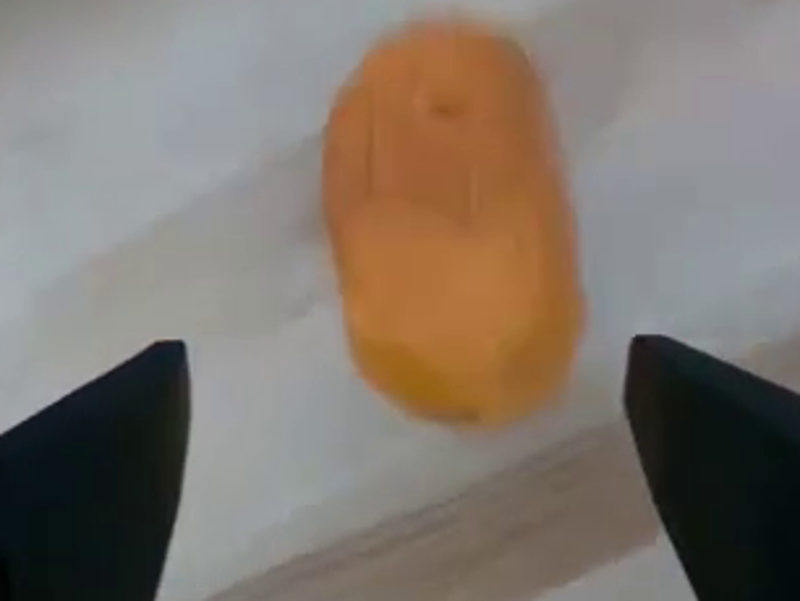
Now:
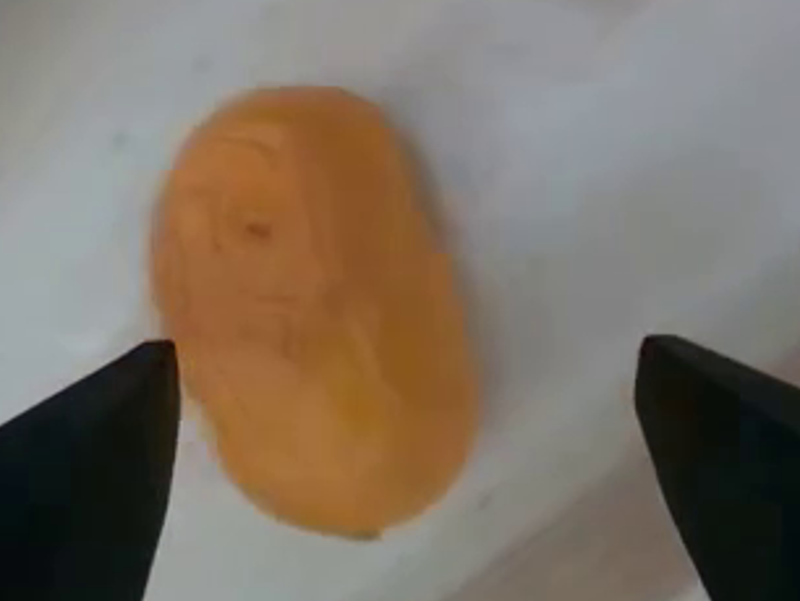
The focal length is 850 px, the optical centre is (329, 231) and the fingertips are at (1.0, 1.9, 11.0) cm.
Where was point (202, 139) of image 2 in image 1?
[405, 37]
